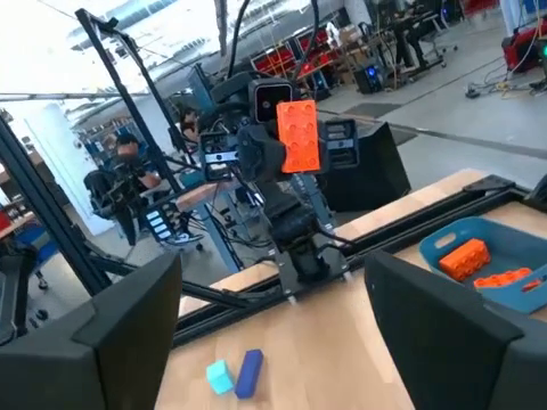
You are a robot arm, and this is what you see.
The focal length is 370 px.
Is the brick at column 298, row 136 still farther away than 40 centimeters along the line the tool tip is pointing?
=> No
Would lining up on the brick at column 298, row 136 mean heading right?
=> Yes
